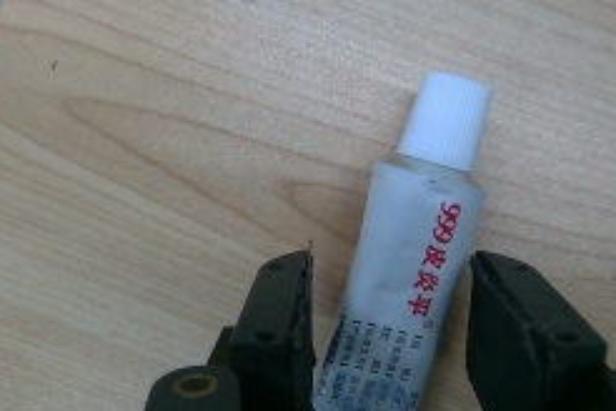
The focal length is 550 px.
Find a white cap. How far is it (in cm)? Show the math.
Pixel: (446, 126)
Endpoints: (434, 161), (458, 76)
Apparent size = sqrt((458 - 434)**2 + (161 - 76)**2) = 88 px
Physical size ~ 1.6 cm
Distance = focal length * physical size / apparent size = 550 * 1.6 / 88 = 10.0 cm
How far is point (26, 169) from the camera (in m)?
0.12
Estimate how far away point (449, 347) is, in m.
0.12
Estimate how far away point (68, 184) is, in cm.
12.2
